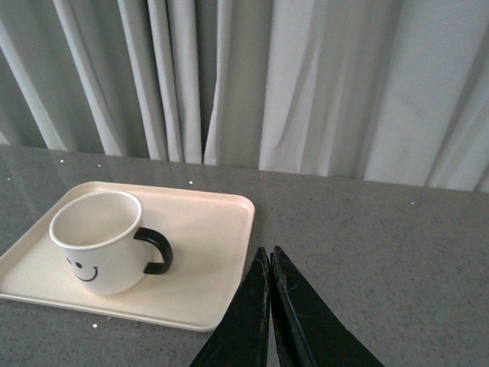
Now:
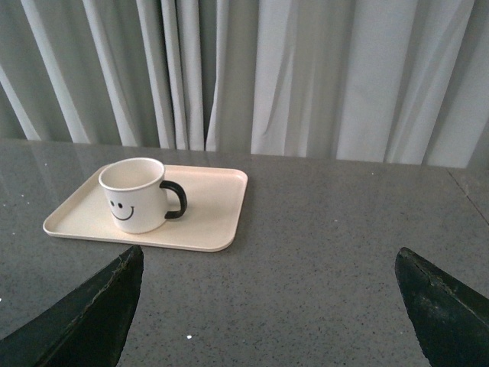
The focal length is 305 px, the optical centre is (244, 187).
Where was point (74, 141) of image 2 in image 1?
[48, 147]
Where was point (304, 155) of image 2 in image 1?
[325, 174]
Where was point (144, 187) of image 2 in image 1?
[111, 243]
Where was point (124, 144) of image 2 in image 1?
[107, 153]
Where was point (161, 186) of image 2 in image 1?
[136, 237]
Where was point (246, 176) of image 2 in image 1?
[253, 205]
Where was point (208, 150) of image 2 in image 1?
[206, 163]
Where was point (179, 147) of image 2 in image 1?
[171, 159]
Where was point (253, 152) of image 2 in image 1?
[261, 168]
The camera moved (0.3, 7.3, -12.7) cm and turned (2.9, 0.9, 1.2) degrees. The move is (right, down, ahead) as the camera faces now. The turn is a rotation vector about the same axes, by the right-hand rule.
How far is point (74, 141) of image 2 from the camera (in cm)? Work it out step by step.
Match in image 1: (48, 147)
Lens distortion: small
With the camera's turn undone = (48, 147) rotated by (-2.9, -0.9, -1.2) degrees = (42, 166)
Shift in x = 42 - 74 = -32 px
Pixels from centre = 42 - 244 = -202 px
Depth = (focal length · move right - pixels from centre · move ahead) / shift = (305 · 0.3 - (-202) · (-12.7)) / (-32) = (91.5 - 2565.4) / (-32) = -2473.9 / (-32) = 77.3 cm
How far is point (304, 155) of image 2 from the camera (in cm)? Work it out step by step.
Match in image 1: (325, 174)
Lens distortion: small
With the camera's turn undone = (325, 174) rotated by (-2.9, -0.9, -1.2) degrees = (320, 188)
Shift in y = 188 - 155 = 33 px
Pixels from centre = 188 - 187 = 1 px
Depth = (focal length · move down - pixels from centre · move ahead) / shift = (305 · 7.3 - 1 · (-12.7)) / 33 = (2226.5 - (-12.7)) / 33 = 2239.2 / 33 = 67.9 cm
